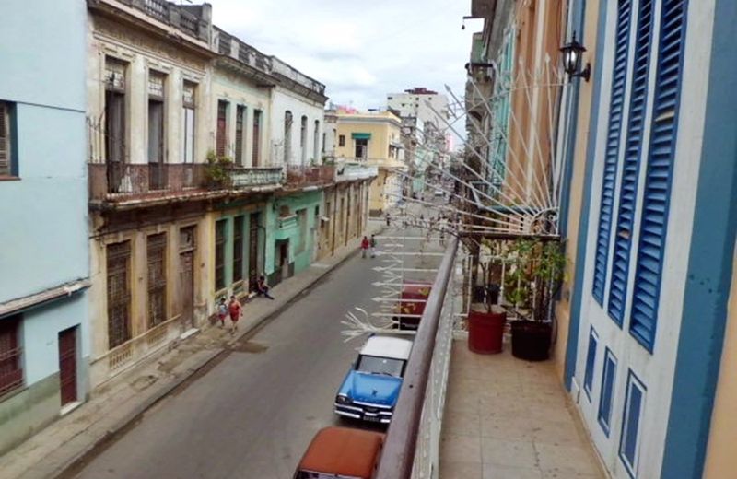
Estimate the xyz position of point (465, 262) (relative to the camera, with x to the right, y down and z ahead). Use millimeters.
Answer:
(1377, 320, 8836)

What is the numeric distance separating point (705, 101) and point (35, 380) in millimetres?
11799

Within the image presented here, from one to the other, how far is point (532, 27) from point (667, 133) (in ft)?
28.9

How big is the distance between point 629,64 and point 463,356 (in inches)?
135

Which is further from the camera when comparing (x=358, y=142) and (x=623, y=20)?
(x=358, y=142)

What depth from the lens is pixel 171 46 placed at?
16.1 meters

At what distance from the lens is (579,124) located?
6902mm

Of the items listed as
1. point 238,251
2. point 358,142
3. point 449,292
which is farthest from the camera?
point 358,142

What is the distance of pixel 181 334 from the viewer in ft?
57.7

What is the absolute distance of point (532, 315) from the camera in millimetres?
7656

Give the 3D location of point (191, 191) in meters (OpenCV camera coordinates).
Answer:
(-4.88, -1.33, 17.16)

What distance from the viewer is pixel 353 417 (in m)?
12.3

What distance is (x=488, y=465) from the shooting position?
14.7 ft

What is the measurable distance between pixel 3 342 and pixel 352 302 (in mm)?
13995

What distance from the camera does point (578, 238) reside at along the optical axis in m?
6.45

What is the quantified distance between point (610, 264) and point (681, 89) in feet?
5.79

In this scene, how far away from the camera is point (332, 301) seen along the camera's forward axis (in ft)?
77.9

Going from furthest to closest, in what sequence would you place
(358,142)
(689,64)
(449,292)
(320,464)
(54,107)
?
(358,142) > (54,107) > (320,464) > (449,292) > (689,64)

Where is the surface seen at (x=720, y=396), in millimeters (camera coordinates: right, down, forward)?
(1786, 796, 3160)

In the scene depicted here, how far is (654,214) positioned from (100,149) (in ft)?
39.3

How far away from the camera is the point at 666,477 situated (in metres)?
3.61

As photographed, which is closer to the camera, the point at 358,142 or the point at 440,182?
the point at 440,182
